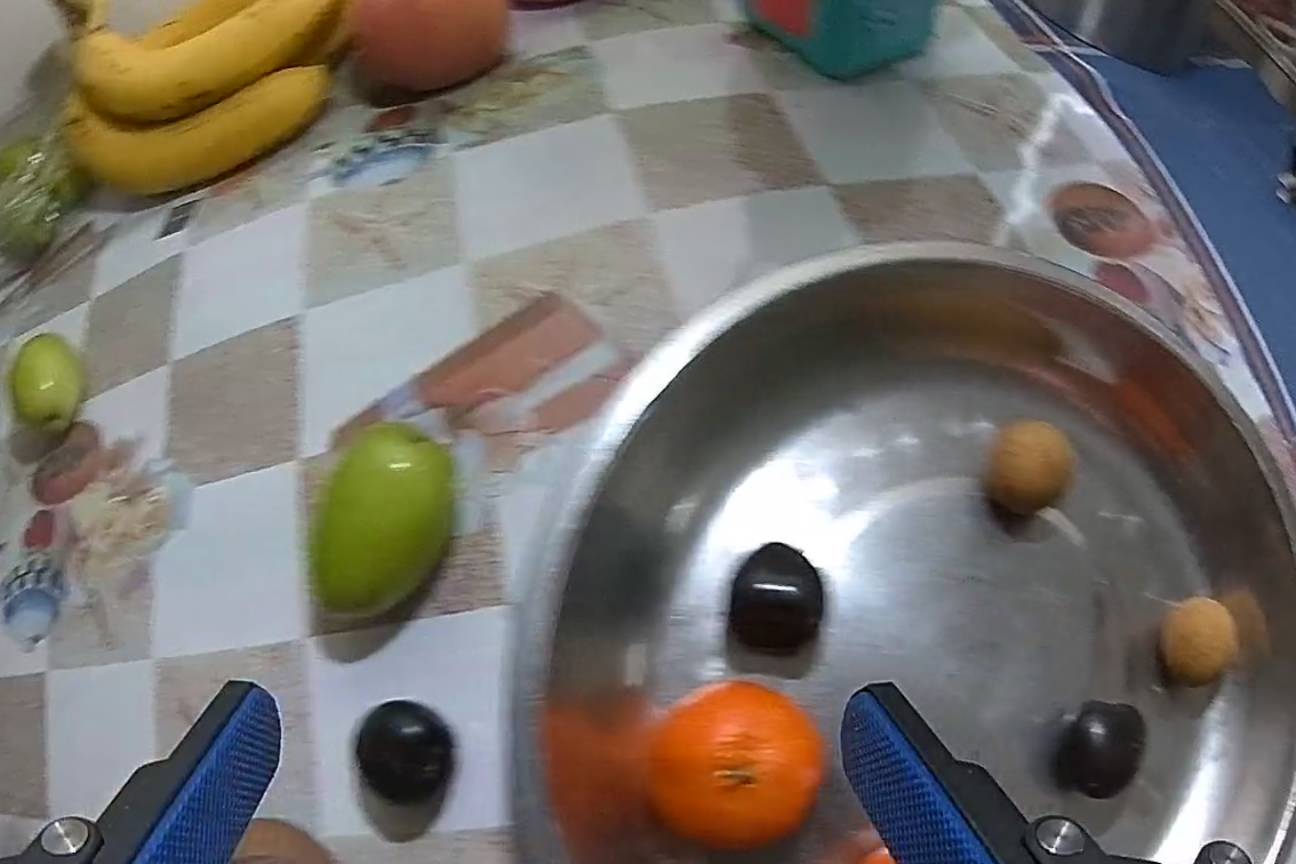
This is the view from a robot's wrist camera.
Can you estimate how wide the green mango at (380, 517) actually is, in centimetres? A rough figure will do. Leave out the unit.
4

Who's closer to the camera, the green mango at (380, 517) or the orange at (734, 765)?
orange

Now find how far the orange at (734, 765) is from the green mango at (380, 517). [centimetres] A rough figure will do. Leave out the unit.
11

